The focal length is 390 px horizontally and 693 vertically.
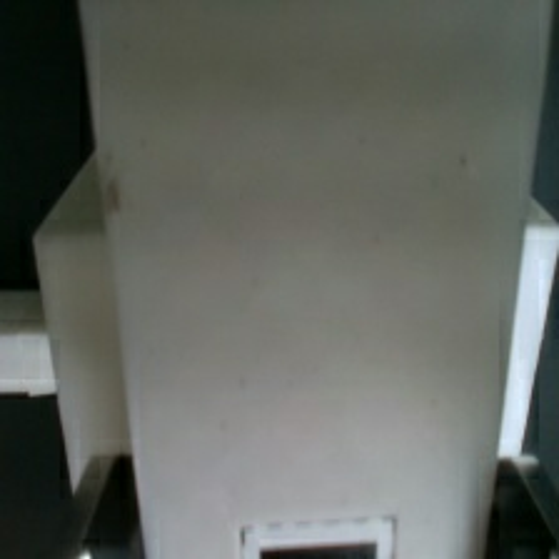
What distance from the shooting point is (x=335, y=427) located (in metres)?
0.065

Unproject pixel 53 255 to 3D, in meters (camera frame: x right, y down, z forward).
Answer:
(-0.051, -0.002, 0.089)

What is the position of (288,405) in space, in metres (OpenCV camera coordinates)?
(0.001, 0.012, 0.064)

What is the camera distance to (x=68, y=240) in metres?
0.088

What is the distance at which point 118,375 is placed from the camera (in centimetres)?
9.5

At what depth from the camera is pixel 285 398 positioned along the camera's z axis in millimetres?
64

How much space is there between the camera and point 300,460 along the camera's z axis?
0.217 ft

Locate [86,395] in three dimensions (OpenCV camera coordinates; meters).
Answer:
(-0.048, 0.016, 0.096)

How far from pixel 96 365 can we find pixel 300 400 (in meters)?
0.057

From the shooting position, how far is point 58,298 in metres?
0.091

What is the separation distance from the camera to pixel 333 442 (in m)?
0.066

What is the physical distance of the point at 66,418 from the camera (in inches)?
3.80

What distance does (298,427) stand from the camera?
6.5 cm

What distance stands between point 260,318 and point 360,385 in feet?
0.057
